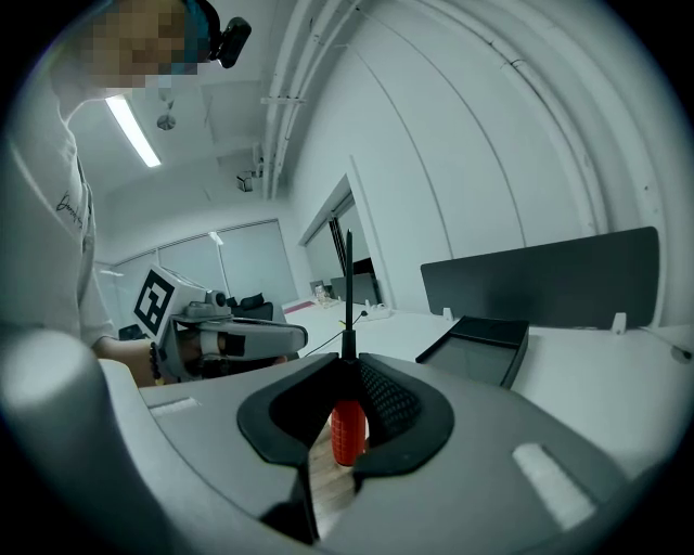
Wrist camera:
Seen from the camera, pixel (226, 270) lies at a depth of 2.54 metres.
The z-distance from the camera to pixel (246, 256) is 2.72 metres.
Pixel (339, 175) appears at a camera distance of 1.24 metres.
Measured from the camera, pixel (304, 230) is 2.54 metres away.
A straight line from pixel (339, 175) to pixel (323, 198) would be 0.42 metres long.
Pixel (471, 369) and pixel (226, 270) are 3.36 metres apart.
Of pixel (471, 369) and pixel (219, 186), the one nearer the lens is pixel (471, 369).
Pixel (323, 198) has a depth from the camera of 1.61 metres.
